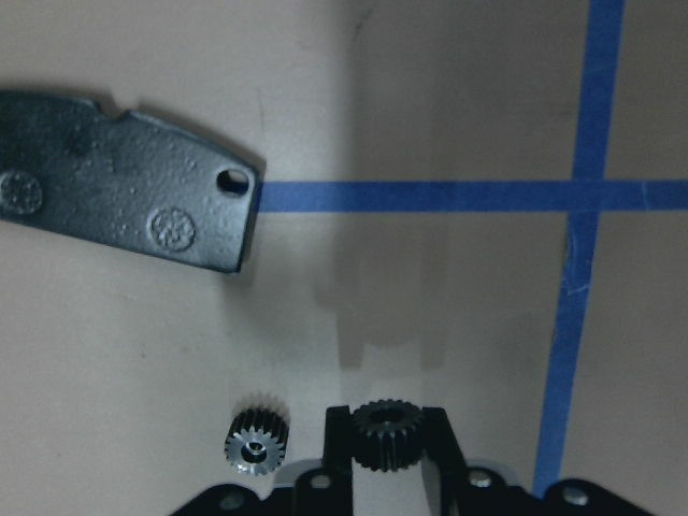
Tell me the distance from the viewpoint to the point at (146, 55). In cm, please. Roughly is fine.
15 centimetres.
How far is the point at (409, 330) from me, looking through this camera? In cm, please. Roughly is fine.
17 centimetres.
Measure how far the point at (127, 328) and the point at (409, 330) are from each other. In cm, please. Roughly is fine.
10 centimetres.
How far does the camera sit from the point at (52, 417)? In cm, please. Roughly is fine.
18 centimetres.
